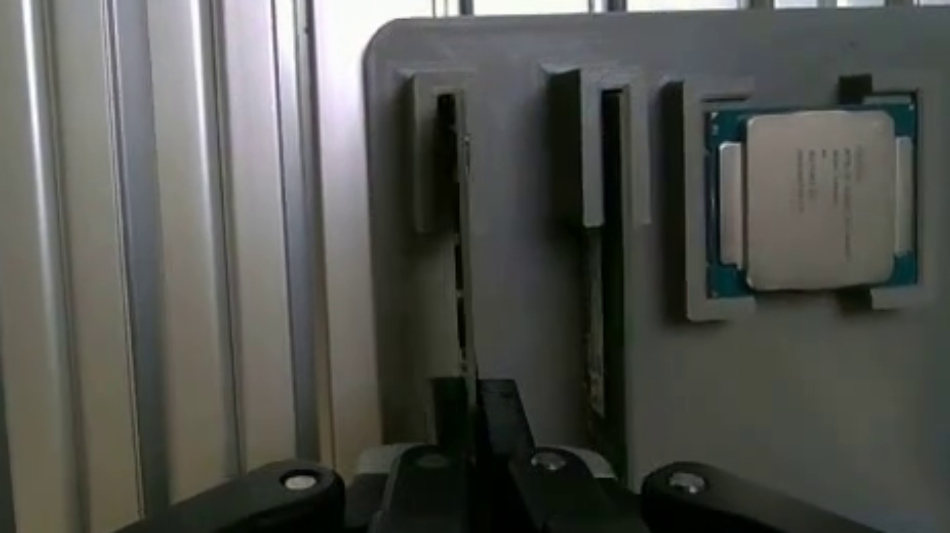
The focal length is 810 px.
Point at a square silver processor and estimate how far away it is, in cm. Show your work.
Position in the image: (817, 167)
Edges: (819, 111), (819, 288)
Size in the image = 288 - 111 = 177 px
Actual size ≈ 4.2 cm
Depth = focal length × actual size / size in the image = 810 × 4.2 / 177 = 19.2 cm
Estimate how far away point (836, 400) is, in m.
0.209
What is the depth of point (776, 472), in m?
0.208
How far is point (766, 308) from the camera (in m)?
0.206
